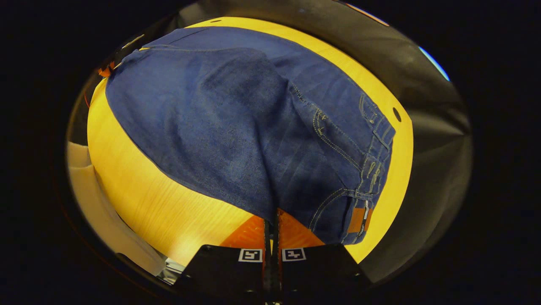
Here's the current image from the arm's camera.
[request] Does the waist at pixel [376, 156] sit beyond the 11 cm mark from the camera?
[reply] yes
[request] Distance of the blue jeans at pixel [228, 127] from the lens? (in centimeters)
[reply] 14.0 cm
[request] From this vantage point, how far off is the point at [166, 220]? (in centimeters)
[reply] 11.9 cm
[request] Tell me how far into the scene the point at [188, 168] sits, measured from the camera. (in centimeters)
[reply] 13.0 cm
